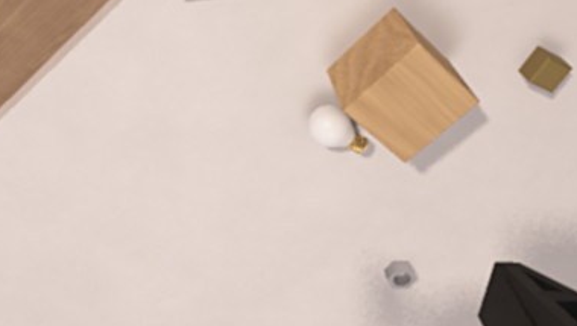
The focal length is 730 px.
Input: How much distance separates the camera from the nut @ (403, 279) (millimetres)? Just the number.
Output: 561
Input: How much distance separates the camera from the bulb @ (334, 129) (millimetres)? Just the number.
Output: 455
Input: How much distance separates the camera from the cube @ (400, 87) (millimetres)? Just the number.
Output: 413
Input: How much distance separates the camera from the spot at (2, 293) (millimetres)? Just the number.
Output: 522
